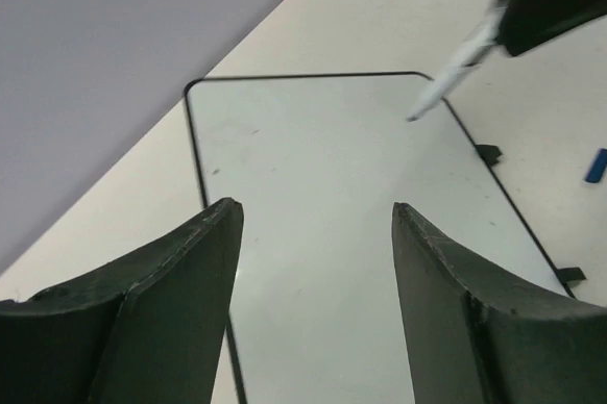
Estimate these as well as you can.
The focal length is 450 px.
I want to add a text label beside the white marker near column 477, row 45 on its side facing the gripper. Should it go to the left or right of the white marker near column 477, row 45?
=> Left.
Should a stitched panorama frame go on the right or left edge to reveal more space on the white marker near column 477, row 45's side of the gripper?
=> Right.
